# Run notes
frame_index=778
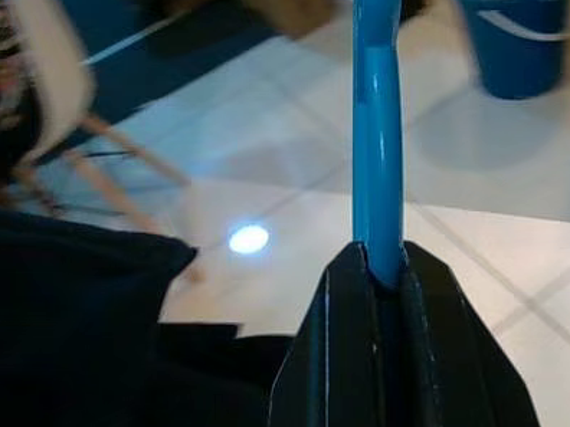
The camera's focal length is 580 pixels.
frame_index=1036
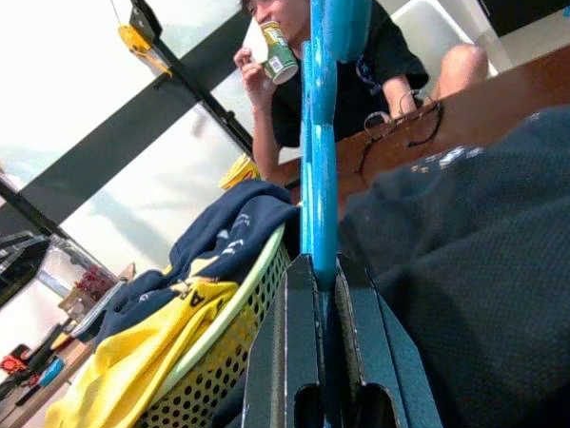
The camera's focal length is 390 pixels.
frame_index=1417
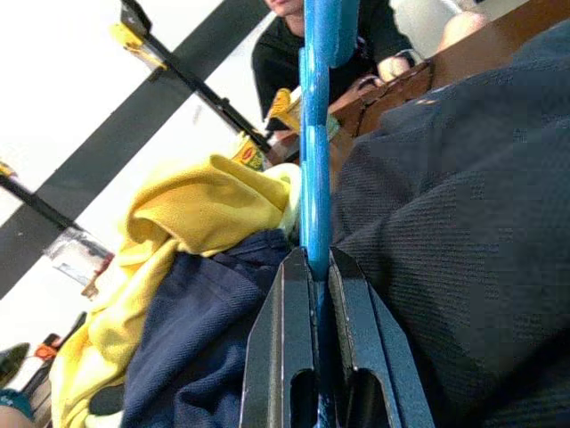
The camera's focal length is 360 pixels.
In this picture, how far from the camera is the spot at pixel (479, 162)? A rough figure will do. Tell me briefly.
About 96 millimetres from the camera.
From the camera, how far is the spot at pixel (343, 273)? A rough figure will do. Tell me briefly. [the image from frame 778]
It's roughly 88 millimetres from the lens.
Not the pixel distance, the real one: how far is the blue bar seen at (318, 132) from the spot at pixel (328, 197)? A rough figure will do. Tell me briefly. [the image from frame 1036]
18 millimetres
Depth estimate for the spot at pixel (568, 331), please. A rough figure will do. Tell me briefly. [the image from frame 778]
The camera is 901 millimetres from the spot at pixel (568, 331).
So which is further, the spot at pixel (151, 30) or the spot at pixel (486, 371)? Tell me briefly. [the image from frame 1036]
That would be the spot at pixel (151, 30).
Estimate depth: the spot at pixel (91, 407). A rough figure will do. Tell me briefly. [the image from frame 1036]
Roughly 232 millimetres from the viewpoint.
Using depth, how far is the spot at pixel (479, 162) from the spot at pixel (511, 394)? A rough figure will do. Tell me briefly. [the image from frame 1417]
I get 56 millimetres.
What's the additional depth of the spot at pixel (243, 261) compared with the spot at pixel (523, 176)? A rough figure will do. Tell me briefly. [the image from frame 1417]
The spot at pixel (243, 261) is farther by 112 millimetres.
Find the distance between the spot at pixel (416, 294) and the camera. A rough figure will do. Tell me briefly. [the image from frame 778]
It's roughly 81 millimetres from the lens.
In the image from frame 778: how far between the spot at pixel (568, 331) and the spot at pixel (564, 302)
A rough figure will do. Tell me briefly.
Best guess: 54 millimetres.
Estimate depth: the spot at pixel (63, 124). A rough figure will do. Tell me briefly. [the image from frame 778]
About 1049 millimetres.
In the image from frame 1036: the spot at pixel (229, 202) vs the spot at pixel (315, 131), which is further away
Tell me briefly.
The spot at pixel (229, 202) is the more distant one.
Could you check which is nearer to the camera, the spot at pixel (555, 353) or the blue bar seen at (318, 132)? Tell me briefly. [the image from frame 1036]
The nearer one is the spot at pixel (555, 353).
